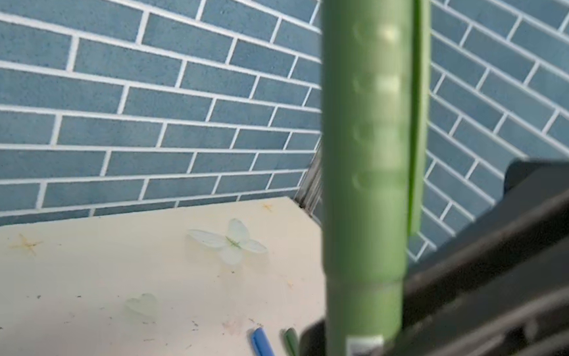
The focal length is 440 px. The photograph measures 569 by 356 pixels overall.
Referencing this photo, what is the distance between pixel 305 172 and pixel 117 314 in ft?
1.557

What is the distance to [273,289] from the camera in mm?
620

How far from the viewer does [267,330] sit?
0.550 metres

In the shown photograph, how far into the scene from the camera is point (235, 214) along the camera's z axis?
2.423 ft

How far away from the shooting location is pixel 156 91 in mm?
571

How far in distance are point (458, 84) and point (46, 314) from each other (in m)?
0.629

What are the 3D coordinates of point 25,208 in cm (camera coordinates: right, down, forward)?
(-28.1, 3.5, 54.9)

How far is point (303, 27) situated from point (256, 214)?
0.962 ft

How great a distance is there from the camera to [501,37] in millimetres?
657

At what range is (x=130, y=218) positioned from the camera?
630mm

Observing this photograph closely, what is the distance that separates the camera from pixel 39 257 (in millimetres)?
514

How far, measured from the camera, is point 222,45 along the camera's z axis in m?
0.594

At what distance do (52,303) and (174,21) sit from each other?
30.4 cm

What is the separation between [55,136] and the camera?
52.5cm

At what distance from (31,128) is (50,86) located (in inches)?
1.85

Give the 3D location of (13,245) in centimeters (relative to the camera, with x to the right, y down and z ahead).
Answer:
(-27.7, 6.9, 51.5)

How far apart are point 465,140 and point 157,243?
492 millimetres

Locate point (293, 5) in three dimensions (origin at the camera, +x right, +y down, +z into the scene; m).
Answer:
(0.019, -0.219, 0.632)
